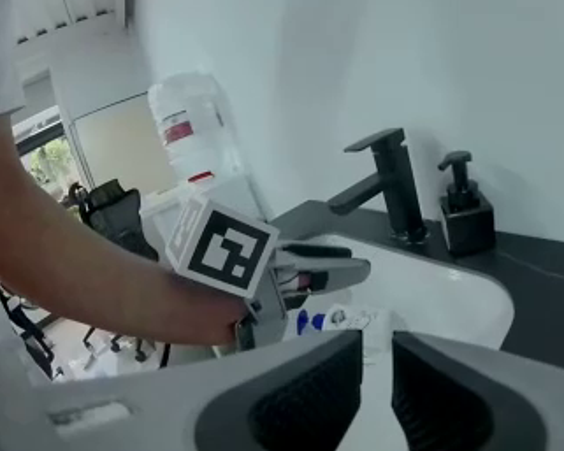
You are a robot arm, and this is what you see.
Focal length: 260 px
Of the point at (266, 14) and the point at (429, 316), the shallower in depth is the point at (429, 316).
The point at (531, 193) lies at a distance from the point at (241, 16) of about 826 millimetres.
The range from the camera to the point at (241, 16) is 651 millimetres.
